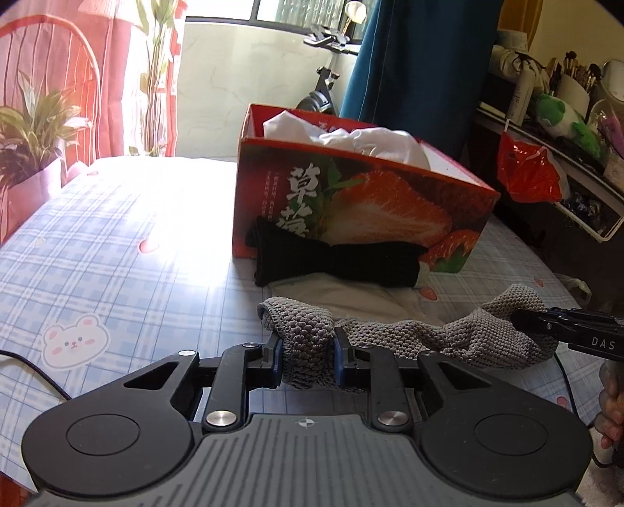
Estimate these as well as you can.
The spot at pixel column 115, row 123 is farther from the camera than the red strawberry-printed cardboard box near column 363, row 211 by 0.227 m.
The blue checked bed sheet near column 129, row 250 appears at a camera distance of 0.281 m.
Of the spot at pixel column 434, row 283 and the grey knitted sock near column 394, row 335, the camera is farther from the spot at pixel column 434, row 283.
Between the spot at pixel column 263, row 236 and the spot at pixel column 535, row 255, the one that lies farther from the camera is the spot at pixel column 535, row 255.
From the viewpoint, the spot at pixel column 327, row 34 is farther than the spot at pixel column 316, row 318 by approximately 1.270 m.
Seen from the camera, the black sock near column 335, row 261 lies at a depth of 0.299 m.
